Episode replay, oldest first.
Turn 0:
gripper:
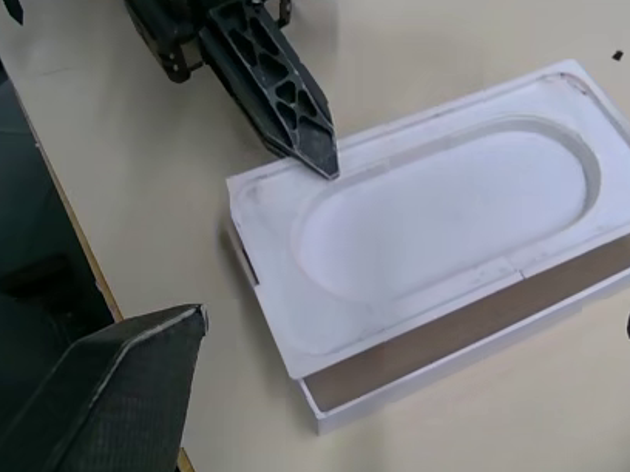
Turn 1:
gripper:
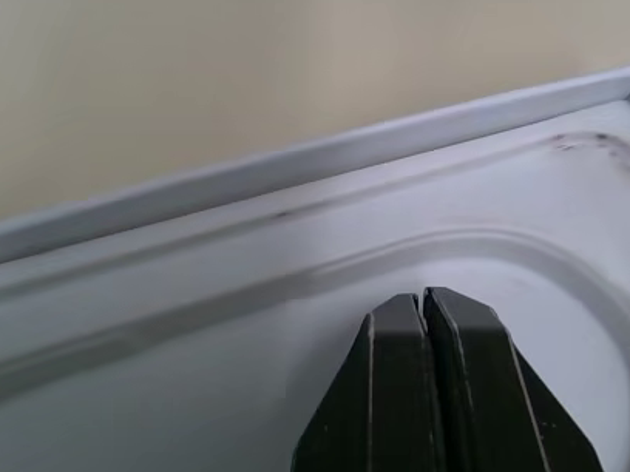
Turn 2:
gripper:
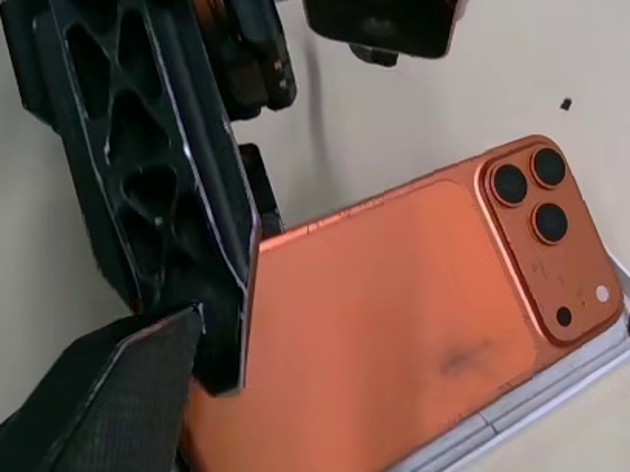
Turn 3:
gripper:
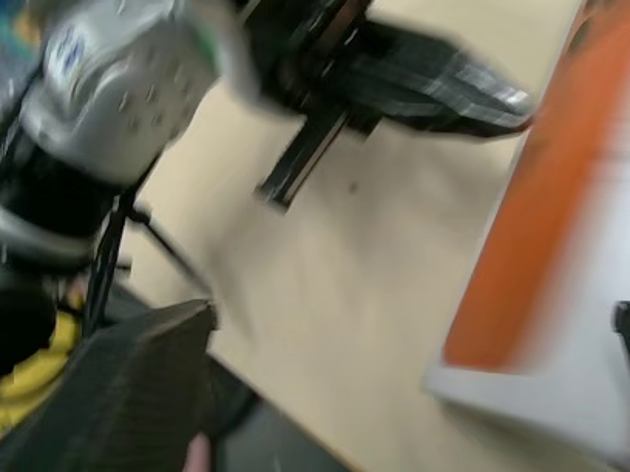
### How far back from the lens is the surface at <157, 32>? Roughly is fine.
Roughly 24 centimetres.

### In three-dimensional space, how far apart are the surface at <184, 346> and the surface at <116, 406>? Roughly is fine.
It comes to 2 centimetres.

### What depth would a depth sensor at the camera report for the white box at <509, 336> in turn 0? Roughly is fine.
Around 22 centimetres.

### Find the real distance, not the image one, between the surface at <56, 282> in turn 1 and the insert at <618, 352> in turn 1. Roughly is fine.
My estimate is 10 centimetres.

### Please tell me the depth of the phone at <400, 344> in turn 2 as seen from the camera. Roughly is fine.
It's 17 centimetres away.

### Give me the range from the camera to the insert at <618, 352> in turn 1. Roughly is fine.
Depth: 11 centimetres.

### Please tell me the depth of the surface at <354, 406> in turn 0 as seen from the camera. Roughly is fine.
It's about 22 centimetres away.

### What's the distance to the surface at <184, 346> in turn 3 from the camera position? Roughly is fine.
About 9 centimetres.

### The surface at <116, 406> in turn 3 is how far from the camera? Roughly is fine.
7 centimetres from the camera.

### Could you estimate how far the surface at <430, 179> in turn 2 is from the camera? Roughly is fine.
Maybe 19 centimetres.

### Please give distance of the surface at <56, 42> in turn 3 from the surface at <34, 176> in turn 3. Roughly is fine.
Somewhere around 6 centimetres.

